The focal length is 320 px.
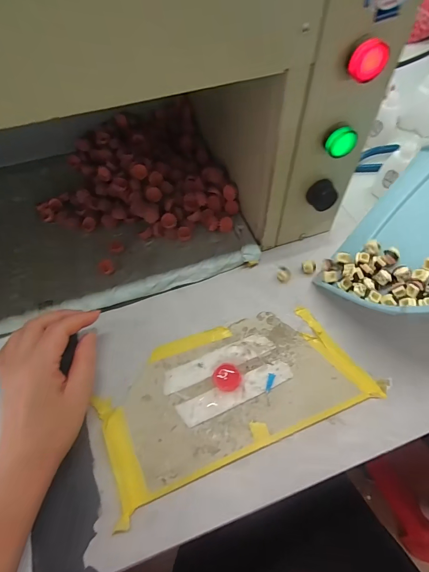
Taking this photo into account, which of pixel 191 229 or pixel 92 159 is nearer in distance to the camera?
pixel 191 229

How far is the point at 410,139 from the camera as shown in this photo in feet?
1.751

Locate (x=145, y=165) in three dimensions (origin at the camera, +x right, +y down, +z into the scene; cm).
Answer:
(-8.9, -15.6, 41.7)

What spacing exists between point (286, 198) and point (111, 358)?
253 millimetres

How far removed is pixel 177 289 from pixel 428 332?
11.13 inches

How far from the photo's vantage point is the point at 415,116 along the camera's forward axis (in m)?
0.550

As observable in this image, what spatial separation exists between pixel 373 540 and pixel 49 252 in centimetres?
55.5

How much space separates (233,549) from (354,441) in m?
0.254

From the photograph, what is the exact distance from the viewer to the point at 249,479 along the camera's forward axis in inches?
10.89

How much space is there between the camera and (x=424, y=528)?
75.3cm

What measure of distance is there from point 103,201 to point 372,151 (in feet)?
1.386

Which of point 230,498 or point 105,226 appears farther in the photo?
point 105,226

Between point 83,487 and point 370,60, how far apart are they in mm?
412

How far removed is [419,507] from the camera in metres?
0.763

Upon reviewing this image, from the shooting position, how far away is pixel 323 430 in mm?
296

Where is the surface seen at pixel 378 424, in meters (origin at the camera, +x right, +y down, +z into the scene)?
(0.151, 0.128, 0.298)

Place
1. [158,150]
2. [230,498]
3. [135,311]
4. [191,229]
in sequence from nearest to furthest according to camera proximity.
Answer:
[230,498]
[135,311]
[191,229]
[158,150]

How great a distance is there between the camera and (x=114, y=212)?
0.418 m

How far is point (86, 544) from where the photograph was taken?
25.4 cm

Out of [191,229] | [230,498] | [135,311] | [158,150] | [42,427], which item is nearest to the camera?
[42,427]

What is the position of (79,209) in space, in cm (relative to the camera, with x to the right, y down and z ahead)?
(-18.2, -10.2, 43.4)

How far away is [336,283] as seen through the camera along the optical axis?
1.171 ft

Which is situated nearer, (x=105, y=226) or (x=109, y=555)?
(x=109, y=555)
